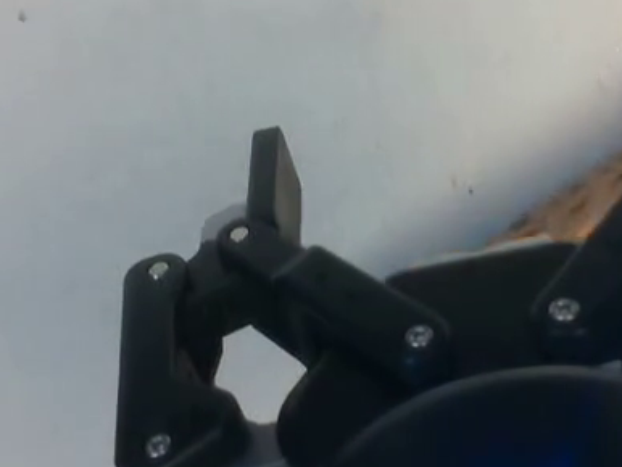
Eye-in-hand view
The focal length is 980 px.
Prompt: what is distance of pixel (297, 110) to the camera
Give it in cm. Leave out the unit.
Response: 40.8

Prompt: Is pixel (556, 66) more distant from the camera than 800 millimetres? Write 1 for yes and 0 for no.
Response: 0

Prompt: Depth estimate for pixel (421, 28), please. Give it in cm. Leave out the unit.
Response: 38.3

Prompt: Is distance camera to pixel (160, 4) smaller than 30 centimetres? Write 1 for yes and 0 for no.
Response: 0

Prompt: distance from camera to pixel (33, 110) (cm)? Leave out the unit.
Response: 41.6

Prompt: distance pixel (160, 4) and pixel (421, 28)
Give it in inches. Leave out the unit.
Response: 4.0

